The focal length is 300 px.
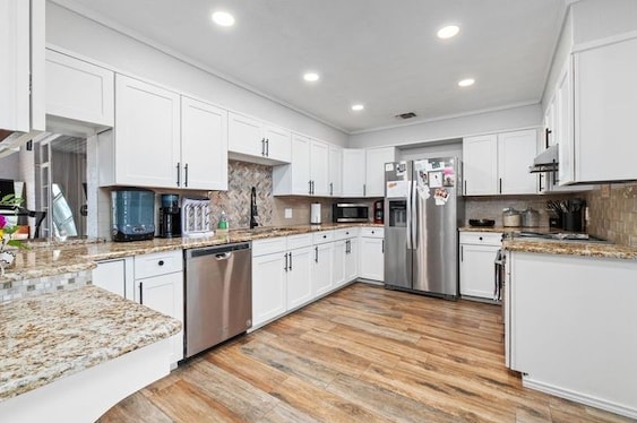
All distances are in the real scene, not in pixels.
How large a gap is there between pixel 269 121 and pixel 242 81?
0.56 m

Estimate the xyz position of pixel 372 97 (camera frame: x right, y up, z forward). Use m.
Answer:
(0.67, 1.40, 3.63)

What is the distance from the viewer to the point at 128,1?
190 cm

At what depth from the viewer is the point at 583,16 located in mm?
1854

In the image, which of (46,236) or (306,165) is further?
(306,165)

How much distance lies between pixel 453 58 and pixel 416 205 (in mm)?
1800

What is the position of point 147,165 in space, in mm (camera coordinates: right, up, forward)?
(-1330, 359, 2307)

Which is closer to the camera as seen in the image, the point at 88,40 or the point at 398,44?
the point at 88,40

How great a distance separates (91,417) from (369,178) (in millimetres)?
4484

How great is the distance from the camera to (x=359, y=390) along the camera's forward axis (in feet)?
6.40

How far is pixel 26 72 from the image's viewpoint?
0.77 m

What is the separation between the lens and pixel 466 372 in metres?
2.15

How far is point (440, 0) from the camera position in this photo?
6.24 ft

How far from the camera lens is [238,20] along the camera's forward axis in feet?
6.91

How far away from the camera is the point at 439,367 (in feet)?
7.29

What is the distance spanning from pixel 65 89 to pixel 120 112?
321mm

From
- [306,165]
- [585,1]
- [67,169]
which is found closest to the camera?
[585,1]

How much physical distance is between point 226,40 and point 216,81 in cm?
65

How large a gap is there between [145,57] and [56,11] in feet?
1.89

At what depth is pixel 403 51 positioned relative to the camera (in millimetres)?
2542

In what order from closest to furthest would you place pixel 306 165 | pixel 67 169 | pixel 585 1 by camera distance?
pixel 585 1 < pixel 67 169 < pixel 306 165

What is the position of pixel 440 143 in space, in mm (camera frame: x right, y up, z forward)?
(1890, 1064, 4600)
